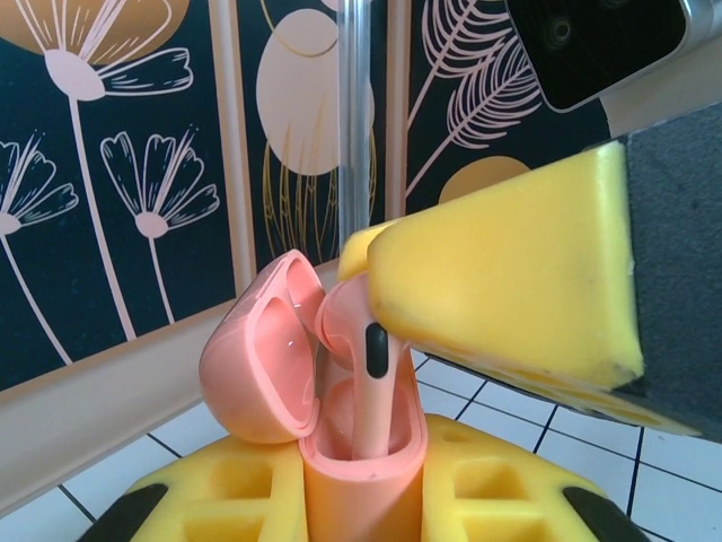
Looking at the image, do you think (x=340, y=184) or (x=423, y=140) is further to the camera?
(x=340, y=184)

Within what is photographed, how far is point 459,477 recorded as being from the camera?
6.9cm

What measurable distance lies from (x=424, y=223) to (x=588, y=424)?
608mm

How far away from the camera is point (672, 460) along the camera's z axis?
1.661ft

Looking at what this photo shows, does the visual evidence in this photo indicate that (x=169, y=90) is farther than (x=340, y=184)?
No

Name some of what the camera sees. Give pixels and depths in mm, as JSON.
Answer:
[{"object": "coral earbud", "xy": [369, 366], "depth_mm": 68}, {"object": "coral charging case", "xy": [359, 489], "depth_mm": 65}]

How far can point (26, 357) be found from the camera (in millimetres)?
454

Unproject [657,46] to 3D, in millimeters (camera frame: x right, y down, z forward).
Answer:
(72, -55, 107)

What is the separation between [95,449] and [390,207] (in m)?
0.573

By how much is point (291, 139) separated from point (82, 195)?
32.3 centimetres

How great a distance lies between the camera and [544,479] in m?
0.065

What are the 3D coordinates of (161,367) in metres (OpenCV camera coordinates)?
(-0.260, 0.124, 0.586)

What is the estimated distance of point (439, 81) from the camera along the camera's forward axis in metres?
0.696

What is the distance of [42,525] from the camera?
1.393 ft

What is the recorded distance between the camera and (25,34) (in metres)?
0.405

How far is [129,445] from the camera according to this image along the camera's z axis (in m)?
0.527

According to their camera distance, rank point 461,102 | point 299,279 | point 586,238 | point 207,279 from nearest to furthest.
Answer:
point 586,238
point 299,279
point 207,279
point 461,102

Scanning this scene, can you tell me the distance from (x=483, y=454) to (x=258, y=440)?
0.118ft
